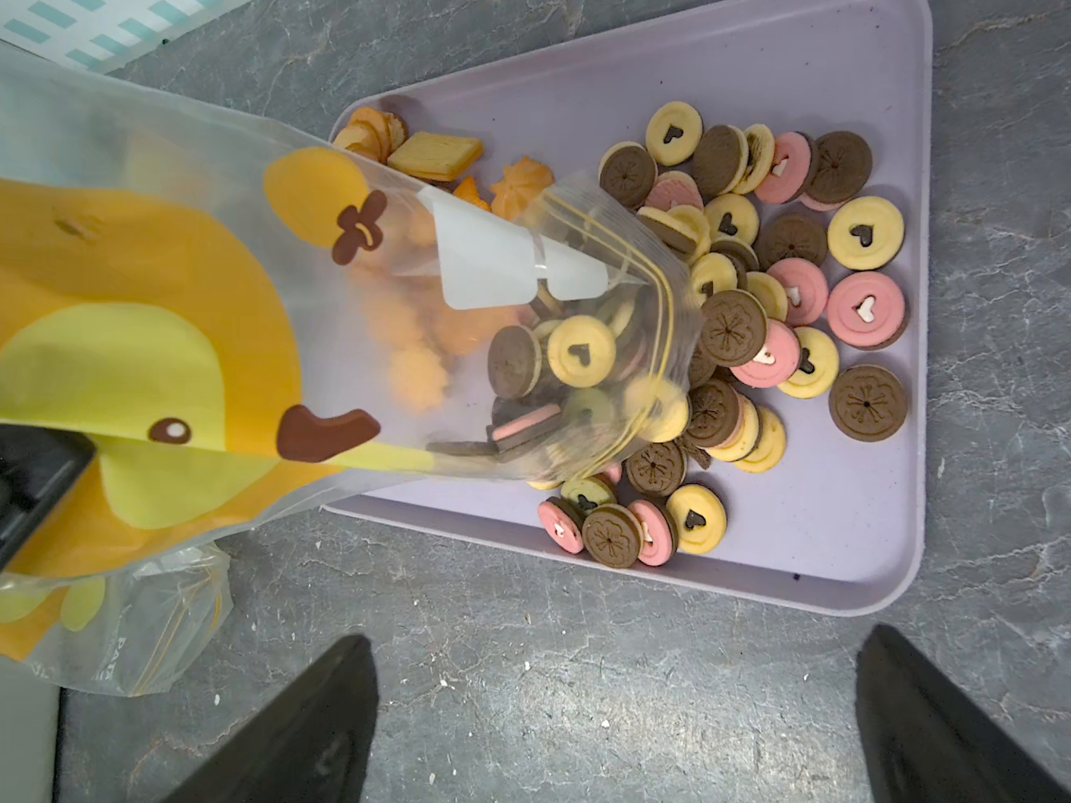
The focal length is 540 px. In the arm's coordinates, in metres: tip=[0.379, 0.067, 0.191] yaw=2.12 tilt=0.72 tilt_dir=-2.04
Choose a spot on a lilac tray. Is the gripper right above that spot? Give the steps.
Lilac tray: at (810, 57)
Where the gripper would land: (767, 533)
Error right in the picture ≈ 0.028 m
Error up in the picture ≈ 0.215 m
Picture right, in the arm's axes = (cos(yaw), sin(yaw)) = (cos(2.12), sin(2.12)) = (-0.522, 0.853)
Picture up, in the arm's axes = (-sin(yaw), cos(yaw)) = (-0.853, -0.522)
Move = error right × picture right + error up × picture up = 0.028 × (-0.522, 0.853) + 0.215 × (-0.853, -0.522) = (-0.198, -0.088) m
Goal = tip + move = (0.379, 0.067) + (-0.198, -0.088) = (0.181, -0.021) m
Distance to move = √((-0.198)² + (-0.088)²) = 0.217 m
Lined up (within 0.02 m)? 0.217 ≥ 0.02, so no
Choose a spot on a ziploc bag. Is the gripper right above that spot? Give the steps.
Ziploc bag: at (148, 274)
Where the gripper would land: (767, 533)
Error right in the picture ≈ -0.110 m
Error up in the picture ≈ 0.075 m
Picture right, in the arm's axes = (cos(yaw), sin(yaw)) = (cos(2.12), sin(2.12)) = (-0.522, 0.853)
Picture up, in the arm's axes = (-sin(yaw), cos(yaw)) = (-0.853, -0.522)
Move = error right × picture right + error up × picture up = -0.110 × (-0.522, 0.853) + 0.075 × (-0.853, -0.522) = (-0.007, -0.133) m
Goal = tip + move = (0.379, 0.067) + (-0.007, -0.133) = (0.372, -0.066) m
Distance to move = √((-0.007)² + (-0.133)²) = 0.133 m
Lined up (within 0.02 m)? 0.133 ≥ 0.02, so no
